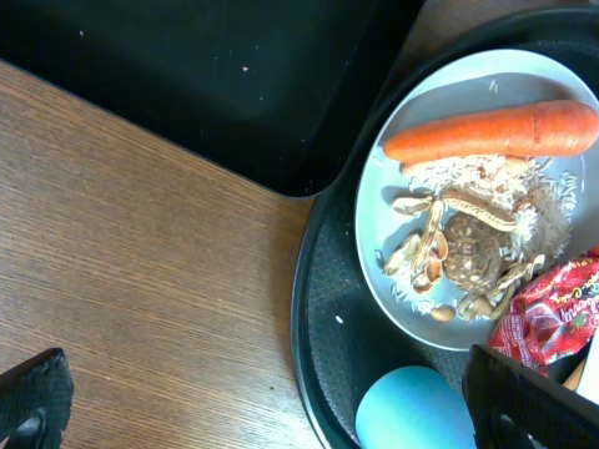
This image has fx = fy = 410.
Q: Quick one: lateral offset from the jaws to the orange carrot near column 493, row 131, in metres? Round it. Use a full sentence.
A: In the left-right direction, the orange carrot near column 493, row 131 is displaced from the claw by 0.13 metres to the right.
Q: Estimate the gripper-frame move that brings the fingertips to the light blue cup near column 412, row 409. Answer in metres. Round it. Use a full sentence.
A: You'd move 0.09 metres to the right, 0.14 metres down and 0.11 metres forward.
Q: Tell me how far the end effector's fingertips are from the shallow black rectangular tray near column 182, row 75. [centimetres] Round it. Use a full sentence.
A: The shallow black rectangular tray near column 182, row 75 is located 17 centimetres from the end effector's fingertips.
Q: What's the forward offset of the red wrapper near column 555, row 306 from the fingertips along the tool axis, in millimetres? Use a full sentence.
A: The approach-axis offset between the TCP and the red wrapper near column 555, row 306 is 136 millimetres.
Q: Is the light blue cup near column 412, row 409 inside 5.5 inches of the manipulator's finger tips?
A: nope
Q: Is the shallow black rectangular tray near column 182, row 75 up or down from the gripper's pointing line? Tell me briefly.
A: Move the gripper up.
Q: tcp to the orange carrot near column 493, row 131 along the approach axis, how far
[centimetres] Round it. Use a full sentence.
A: The approach-axis offset between the TCP and the orange carrot near column 493, row 131 is 16 centimetres.
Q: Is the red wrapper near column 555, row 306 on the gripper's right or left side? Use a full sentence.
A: Relative to the gripper, the red wrapper near column 555, row 306 is on the right.
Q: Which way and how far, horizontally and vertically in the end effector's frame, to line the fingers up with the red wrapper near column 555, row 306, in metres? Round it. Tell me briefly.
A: Shift 0.18 metres to the right and 0.09 metres down.
